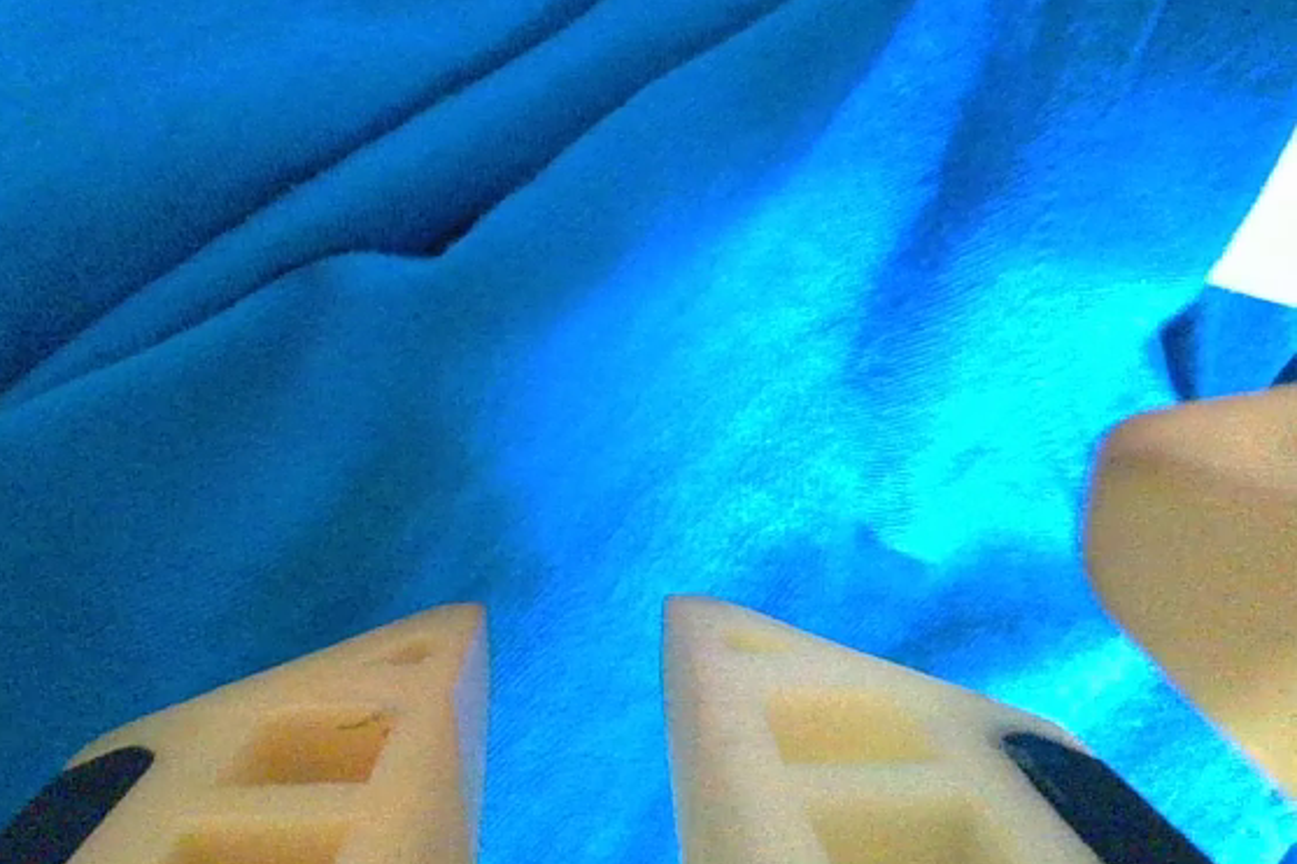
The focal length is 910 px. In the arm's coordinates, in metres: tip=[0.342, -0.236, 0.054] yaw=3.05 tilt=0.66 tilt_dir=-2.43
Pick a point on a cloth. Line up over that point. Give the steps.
Cloth: at (564, 189)
Going straight down, the gripper lands at: (532, 616)
Error right in the picture ≈ 0.001 m
Error up in the picture ≈ 0.048 m
Picture right, in the arm's axes = (cos(yaw), sin(yaw)) = (cos(3.05), sin(3.05)) = (-0.996, 0.091)
Picture up, in the arm's axes = (-sin(yaw), cos(yaw)) = (-0.091, -0.996)
Move = error right × picture right + error up × picture up = 0.001 × (-0.996, 0.091) + 0.048 × (-0.091, -0.996) = (-0.005, -0.048) m
Target = tip + move = (0.342, -0.236) + (-0.005, -0.048) = (0.337, -0.284) m
Distance to move = √((-0.005)² + (-0.048)²) = 0.048 m
Lined up before the move (within 0.02 m)? 0.048 ≥ 0.02, so no
